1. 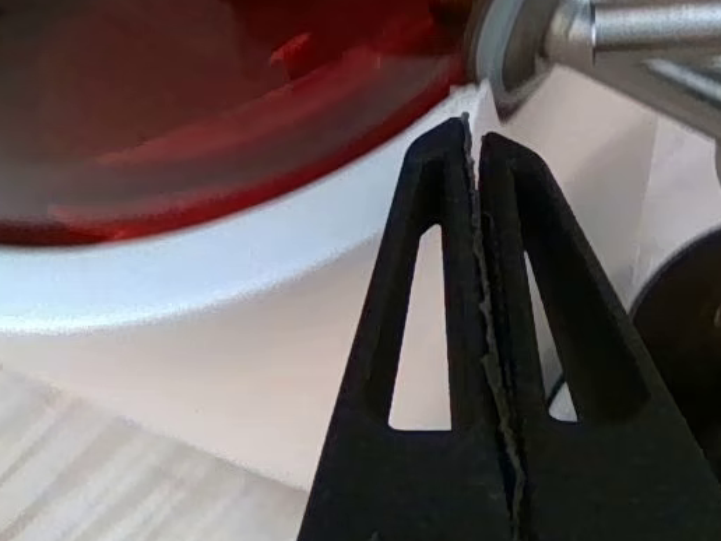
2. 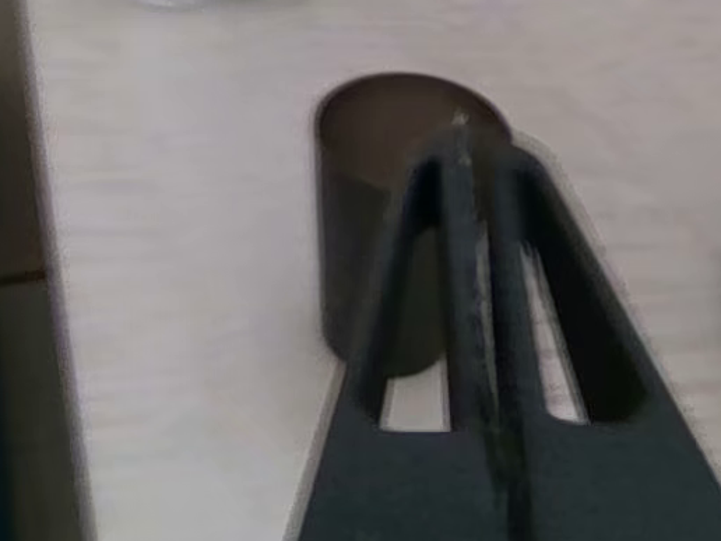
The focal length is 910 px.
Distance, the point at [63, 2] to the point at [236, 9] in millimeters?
They're about 118mm apart.
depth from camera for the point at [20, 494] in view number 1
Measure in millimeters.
389mm from the camera.
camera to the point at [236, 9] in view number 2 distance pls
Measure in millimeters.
631mm from the camera.
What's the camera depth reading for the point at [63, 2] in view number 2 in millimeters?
Approximately 620mm.
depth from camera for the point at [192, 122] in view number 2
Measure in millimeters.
Around 529mm.
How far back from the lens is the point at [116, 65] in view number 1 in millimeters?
116mm, roughly.
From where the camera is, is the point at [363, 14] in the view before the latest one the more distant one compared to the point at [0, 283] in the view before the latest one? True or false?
false
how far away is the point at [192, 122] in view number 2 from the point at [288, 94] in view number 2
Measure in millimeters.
Straight line: 64mm.
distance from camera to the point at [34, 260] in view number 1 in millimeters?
About 141mm from the camera.
